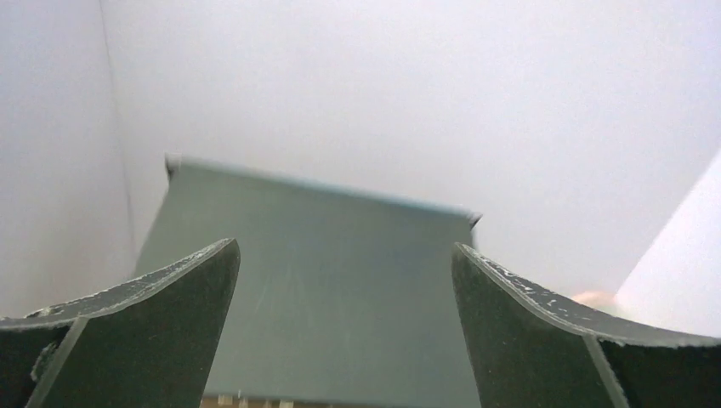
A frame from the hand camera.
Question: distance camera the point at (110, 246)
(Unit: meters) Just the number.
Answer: 0.626

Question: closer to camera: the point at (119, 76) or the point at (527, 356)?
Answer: point at (527, 356)

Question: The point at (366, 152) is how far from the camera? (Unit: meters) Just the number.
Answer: 0.695

